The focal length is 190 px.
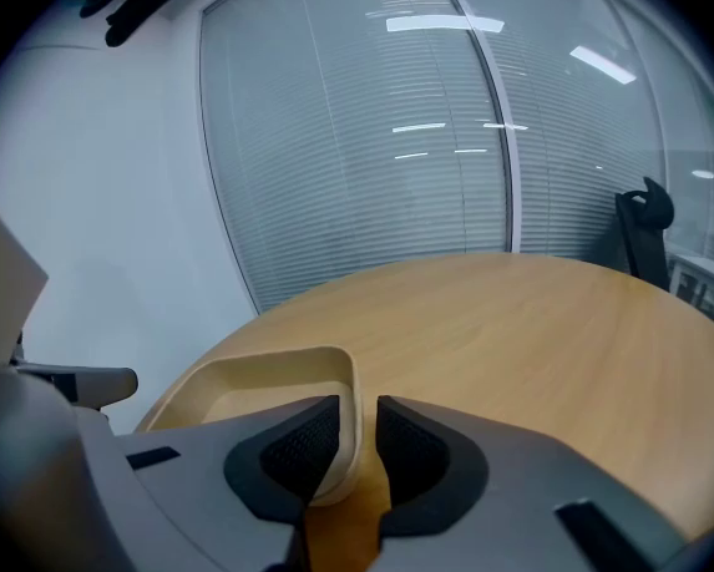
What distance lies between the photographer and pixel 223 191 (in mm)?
615

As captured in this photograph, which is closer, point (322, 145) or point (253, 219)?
point (322, 145)

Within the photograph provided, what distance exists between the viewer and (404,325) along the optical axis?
222mm

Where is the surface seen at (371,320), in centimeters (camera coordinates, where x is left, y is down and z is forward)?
(-2.0, 4.7, 24.8)

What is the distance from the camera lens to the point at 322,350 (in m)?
0.133

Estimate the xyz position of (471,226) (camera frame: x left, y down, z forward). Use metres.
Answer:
(-0.353, -0.191, 0.520)

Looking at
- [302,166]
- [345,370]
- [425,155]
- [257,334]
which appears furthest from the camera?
[302,166]

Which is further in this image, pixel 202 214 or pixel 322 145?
pixel 202 214

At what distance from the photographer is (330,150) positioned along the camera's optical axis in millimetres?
512

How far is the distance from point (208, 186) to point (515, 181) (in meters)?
1.043

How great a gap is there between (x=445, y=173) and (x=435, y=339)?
518mm

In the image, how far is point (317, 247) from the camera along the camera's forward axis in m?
0.639

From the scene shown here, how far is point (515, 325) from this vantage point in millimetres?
173

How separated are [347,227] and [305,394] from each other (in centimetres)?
53.7

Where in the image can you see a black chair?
(642,228)

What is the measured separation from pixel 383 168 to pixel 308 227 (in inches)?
11.82

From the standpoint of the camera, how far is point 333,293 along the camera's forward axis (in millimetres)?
370

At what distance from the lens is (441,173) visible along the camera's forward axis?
1.588ft
